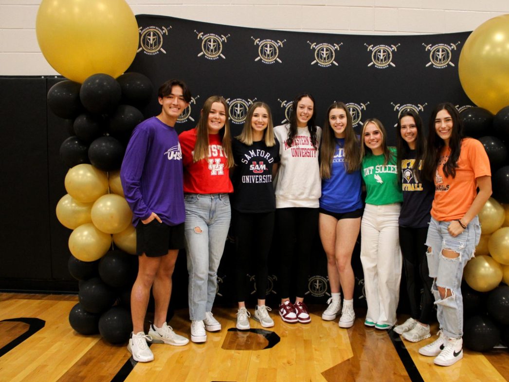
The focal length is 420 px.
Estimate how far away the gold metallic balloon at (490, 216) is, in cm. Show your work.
Edges: (491, 197), (491, 233)
True size ~ 22.0 cm
Size in pixels = 233 - 197 = 36 px
Distance = focal length * true size / size in pixels = 420 * 22.0 / 36 = 256.7 cm
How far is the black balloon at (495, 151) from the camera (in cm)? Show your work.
Edges: (484, 136), (498, 168)
True size ~ 21.1 cm
Size in pixels = sqrt((498 - 484)**2 + (168 - 136)**2) = 35 px
Distance = focal length * true size / size in pixels = 420 * 21.1 / 35 = 253.2 cm
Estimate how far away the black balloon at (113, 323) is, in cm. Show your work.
Edges: (115, 306), (115, 344)
True size ~ 24.1 cm
Size in pixels = 344 - 306 = 38 px
Distance = focal length * true size / size in pixels = 420 * 24.1 / 38 = 266.4 cm
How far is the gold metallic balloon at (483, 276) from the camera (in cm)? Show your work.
Edges: (463, 273), (503, 273)
True size ~ 24.2 cm
Size in pixels = 503 - 463 = 40 px
Distance = focal length * true size / size in pixels = 420 * 24.2 / 40 = 254.1 cm
